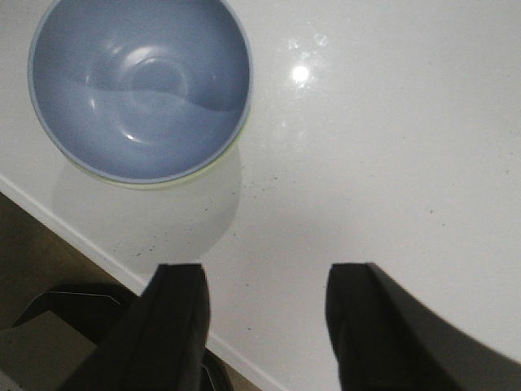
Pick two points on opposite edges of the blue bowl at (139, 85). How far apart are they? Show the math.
Physical size ≈ 13.1 cm
Opposite edges: (29, 91), (248, 91)
Size in the image = 248 − 29 = 219 px
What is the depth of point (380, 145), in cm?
32.1
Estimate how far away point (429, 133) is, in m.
0.325
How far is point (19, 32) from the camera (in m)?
0.339
